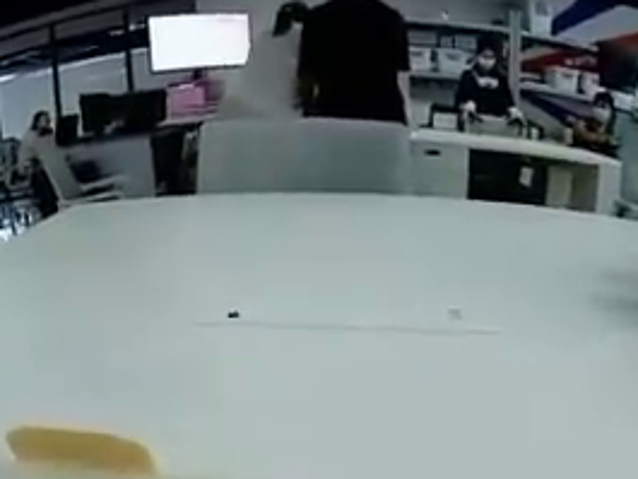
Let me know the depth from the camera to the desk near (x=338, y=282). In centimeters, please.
About 55cm from the camera.
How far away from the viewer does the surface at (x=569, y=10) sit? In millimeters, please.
The surface at (x=569, y=10) sits about 4605mm away.
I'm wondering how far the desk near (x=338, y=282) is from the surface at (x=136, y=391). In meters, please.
It's about 0.27m.
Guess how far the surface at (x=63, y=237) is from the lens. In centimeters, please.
Close to 79cm.
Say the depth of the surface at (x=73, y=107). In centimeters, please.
I'd estimate 517cm.
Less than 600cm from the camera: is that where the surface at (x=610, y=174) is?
yes
